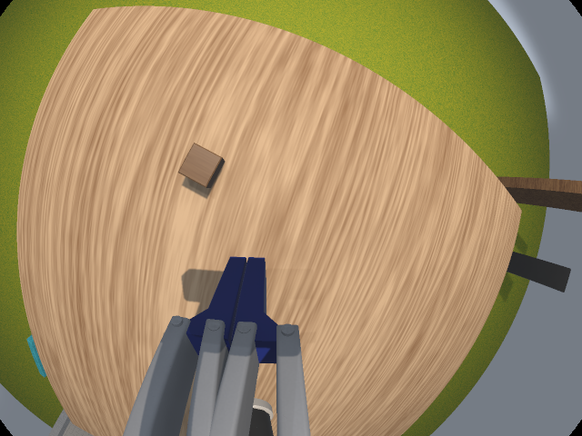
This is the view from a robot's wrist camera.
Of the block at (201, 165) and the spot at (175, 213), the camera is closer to the block at (201, 165).
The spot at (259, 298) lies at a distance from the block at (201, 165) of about 160 millimetres.
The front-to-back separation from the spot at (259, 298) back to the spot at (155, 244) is 144 millimetres.
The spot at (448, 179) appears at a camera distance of 308 millimetres.
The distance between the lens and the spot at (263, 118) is 237 millimetres.
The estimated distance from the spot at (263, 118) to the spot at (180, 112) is 100 millimetres.
